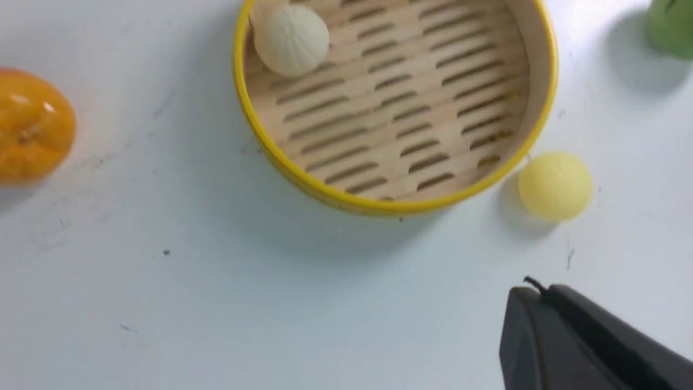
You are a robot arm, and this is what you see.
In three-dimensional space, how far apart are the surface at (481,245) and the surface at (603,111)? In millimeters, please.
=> 158 mm
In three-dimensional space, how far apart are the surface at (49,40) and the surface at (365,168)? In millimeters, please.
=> 264 mm
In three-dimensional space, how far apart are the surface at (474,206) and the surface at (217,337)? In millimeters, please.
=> 223 mm
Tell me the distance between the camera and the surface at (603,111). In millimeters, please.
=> 416 mm
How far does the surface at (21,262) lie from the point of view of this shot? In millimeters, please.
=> 361 mm
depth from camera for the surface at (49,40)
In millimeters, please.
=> 380 mm
